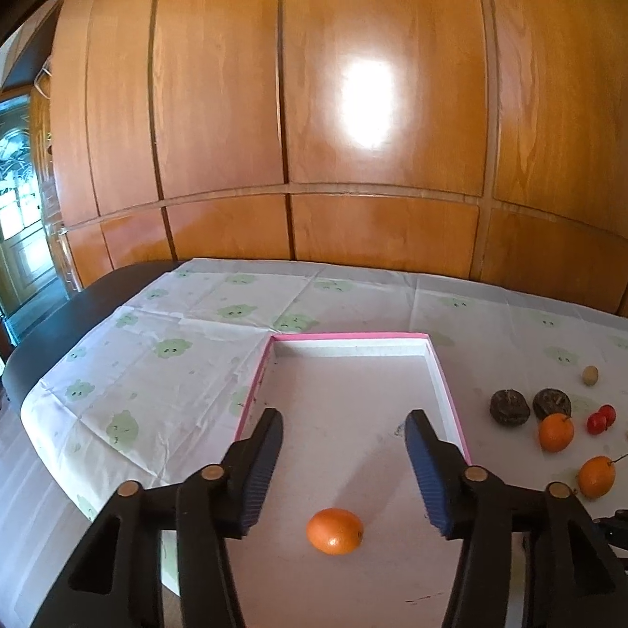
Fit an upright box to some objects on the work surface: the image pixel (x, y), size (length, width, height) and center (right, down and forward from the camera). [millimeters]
dark brown round object: [508, 407]; [42, 33, 18]; [194, 93, 239] mm

